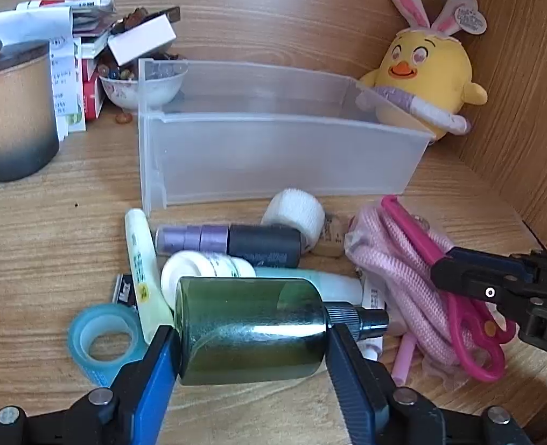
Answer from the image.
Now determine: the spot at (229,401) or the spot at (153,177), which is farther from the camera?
spot at (153,177)
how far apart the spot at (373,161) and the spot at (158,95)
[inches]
9.1
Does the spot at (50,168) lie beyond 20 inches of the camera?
No.
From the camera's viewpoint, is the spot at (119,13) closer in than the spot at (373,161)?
No.
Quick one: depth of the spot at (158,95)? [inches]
12.8
